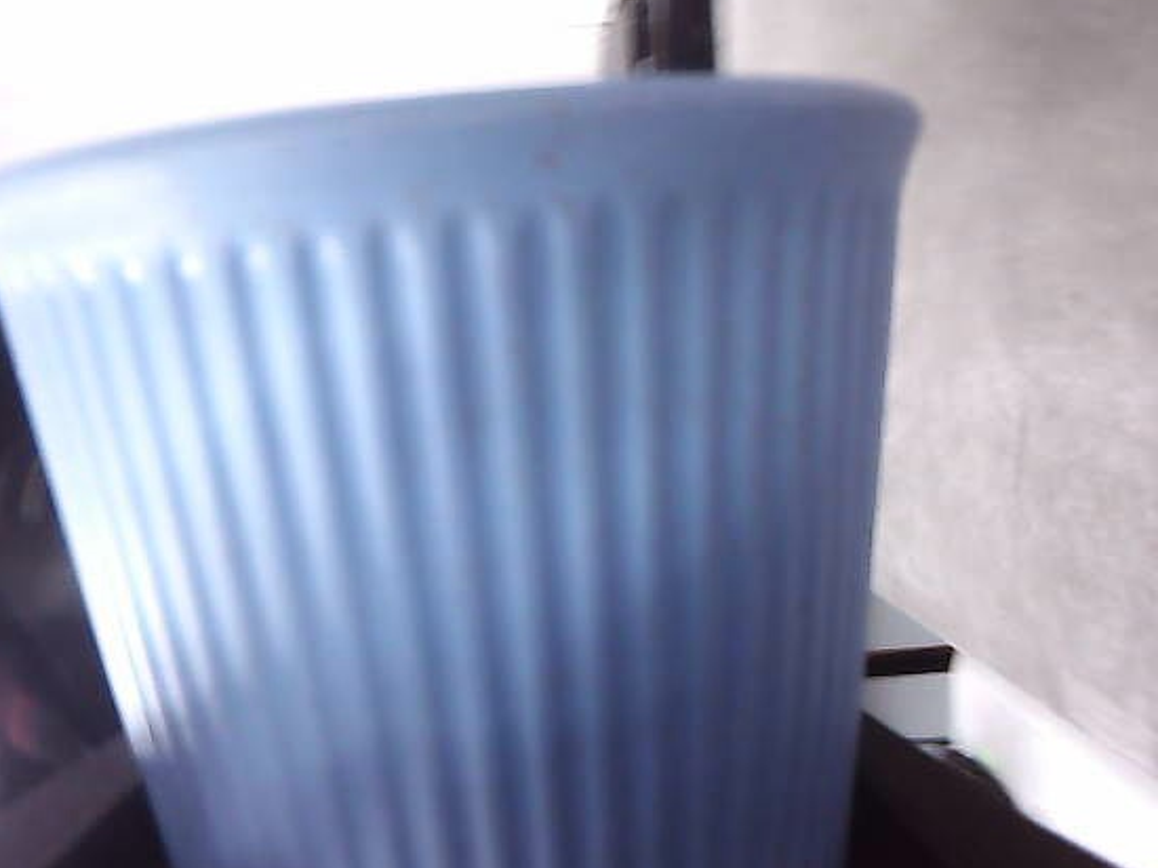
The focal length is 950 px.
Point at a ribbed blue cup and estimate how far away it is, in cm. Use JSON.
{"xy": [457, 413], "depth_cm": 6.1}
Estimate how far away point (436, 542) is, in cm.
6.4
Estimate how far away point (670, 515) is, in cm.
6.6
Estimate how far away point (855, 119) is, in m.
0.063
